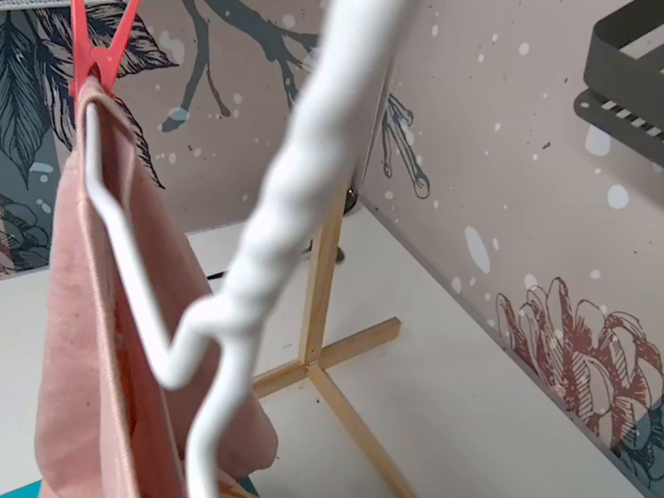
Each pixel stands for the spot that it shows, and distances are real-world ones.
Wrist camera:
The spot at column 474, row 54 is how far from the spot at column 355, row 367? Best guess: 39.5 centimetres.
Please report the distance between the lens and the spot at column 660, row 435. That's 67.5 centimetres.
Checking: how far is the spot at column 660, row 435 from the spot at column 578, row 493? I get 11.5 centimetres.
